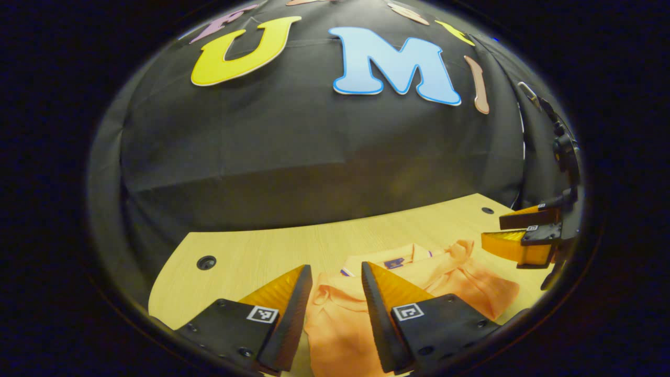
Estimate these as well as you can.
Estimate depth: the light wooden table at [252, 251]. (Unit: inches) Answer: 12.9 inches
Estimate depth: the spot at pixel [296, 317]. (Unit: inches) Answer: 2.6 inches
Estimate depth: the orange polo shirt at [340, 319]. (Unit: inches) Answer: 7.0 inches
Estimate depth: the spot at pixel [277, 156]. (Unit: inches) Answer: 14.4 inches
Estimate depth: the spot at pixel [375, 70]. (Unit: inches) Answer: 12.8 inches
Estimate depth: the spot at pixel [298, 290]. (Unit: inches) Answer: 3.5 inches
